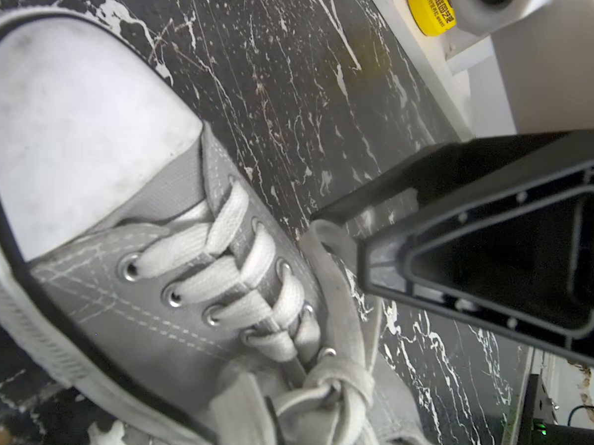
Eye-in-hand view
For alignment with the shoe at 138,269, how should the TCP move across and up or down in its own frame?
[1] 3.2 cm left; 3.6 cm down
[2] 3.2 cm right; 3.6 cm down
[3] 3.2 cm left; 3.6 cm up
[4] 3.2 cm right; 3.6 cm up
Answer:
3
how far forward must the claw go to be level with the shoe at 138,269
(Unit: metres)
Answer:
0.016 m
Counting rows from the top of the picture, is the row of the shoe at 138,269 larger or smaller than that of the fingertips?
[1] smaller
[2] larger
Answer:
1
